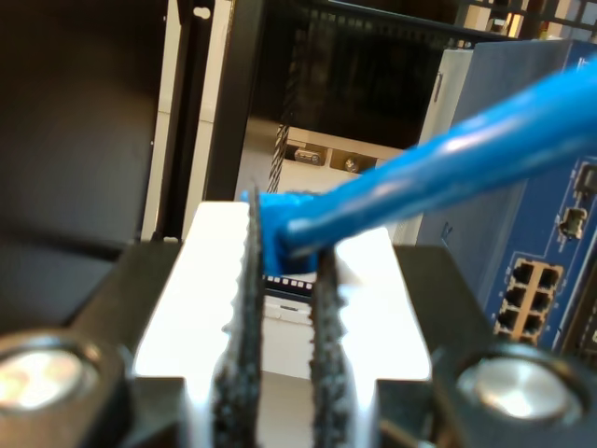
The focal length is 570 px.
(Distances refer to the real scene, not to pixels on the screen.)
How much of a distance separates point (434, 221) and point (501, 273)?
0.160m

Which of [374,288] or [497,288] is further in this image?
[497,288]

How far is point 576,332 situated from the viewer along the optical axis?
1.034 feet

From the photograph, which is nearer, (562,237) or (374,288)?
(374,288)

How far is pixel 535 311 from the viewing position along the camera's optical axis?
321mm

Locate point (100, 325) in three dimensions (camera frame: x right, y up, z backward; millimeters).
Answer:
(-26, -13, -73)

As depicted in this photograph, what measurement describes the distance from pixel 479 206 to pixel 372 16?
24.98 inches

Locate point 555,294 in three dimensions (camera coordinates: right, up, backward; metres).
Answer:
(0.138, -0.040, -0.317)

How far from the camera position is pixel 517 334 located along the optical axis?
325 millimetres

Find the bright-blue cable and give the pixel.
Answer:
(448,168)

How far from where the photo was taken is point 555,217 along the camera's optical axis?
0.304 metres

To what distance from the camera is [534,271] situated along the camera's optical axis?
31.3cm

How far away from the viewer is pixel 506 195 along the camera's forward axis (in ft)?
1.060

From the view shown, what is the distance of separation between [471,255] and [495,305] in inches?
1.89

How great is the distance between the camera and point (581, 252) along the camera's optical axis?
0.309m

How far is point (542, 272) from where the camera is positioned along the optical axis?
313 millimetres

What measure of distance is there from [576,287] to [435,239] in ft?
0.495
